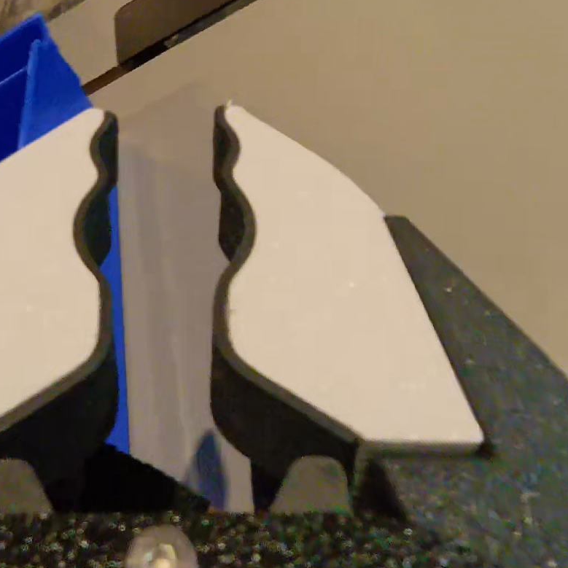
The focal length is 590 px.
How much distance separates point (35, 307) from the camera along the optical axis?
0.249ft

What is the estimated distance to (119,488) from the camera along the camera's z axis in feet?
0.829

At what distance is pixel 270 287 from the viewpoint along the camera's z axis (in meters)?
0.086

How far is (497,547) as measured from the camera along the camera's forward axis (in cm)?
6.6

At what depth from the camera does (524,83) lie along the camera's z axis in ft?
0.944

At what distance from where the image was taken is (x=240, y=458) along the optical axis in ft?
0.830
